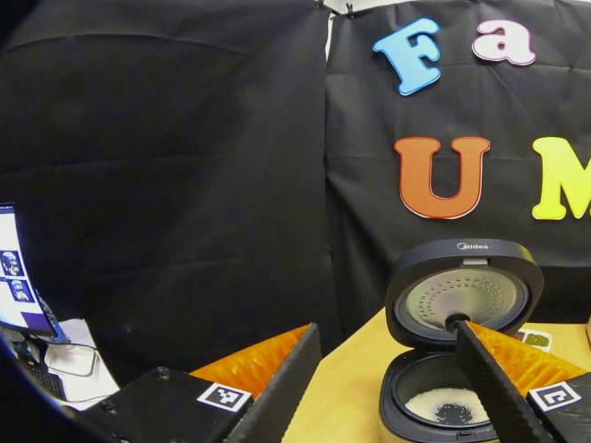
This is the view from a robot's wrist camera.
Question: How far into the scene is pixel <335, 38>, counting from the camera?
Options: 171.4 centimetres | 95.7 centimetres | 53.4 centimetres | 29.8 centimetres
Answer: 95.7 centimetres

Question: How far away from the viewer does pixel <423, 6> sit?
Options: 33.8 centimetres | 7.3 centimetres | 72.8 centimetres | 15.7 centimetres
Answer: 72.8 centimetres

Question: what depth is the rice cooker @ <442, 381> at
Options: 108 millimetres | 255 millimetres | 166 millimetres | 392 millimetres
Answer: 392 millimetres

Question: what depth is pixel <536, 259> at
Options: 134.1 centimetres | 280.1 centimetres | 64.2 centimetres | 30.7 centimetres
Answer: 64.2 centimetres

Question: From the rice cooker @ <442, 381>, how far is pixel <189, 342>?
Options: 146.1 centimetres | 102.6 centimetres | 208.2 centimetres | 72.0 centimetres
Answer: 72.0 centimetres

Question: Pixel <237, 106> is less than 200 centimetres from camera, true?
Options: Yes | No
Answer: Yes

